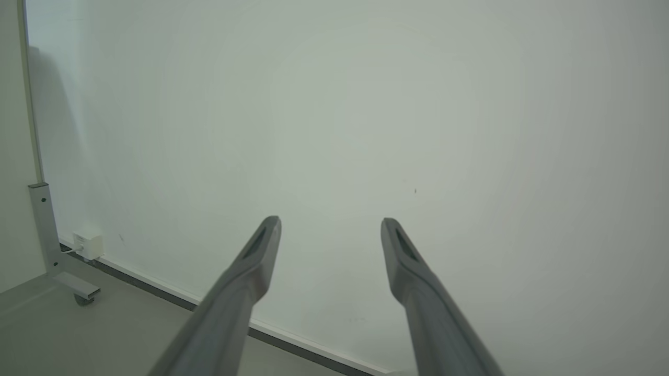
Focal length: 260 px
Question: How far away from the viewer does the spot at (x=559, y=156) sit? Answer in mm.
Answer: 459 millimeters

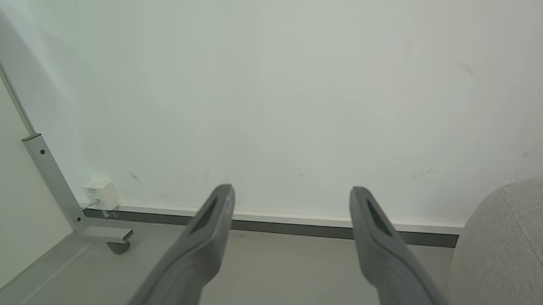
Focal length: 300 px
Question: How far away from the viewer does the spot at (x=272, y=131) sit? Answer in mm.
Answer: 720 millimeters

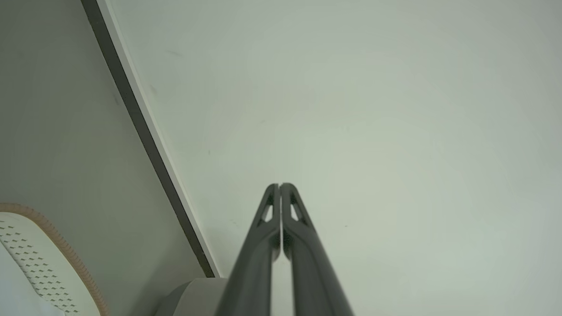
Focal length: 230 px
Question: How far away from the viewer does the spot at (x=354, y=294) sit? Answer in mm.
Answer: 951 millimeters

